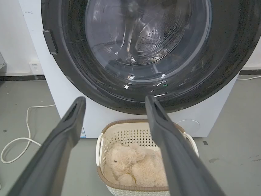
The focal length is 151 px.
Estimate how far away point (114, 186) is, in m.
0.389
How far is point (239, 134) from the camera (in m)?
0.672
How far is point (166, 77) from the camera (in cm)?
44.9
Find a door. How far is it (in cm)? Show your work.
Position in the image: (235, 55)
Edge pixels: (49, 49), (253, 49)
Apparent span = 253 - 49 = 204 px
Actual span ≈ 48.2 cm
Distance = focal length * actual span / apparent span = 151 * 48.2 / 204 = 35.7 cm
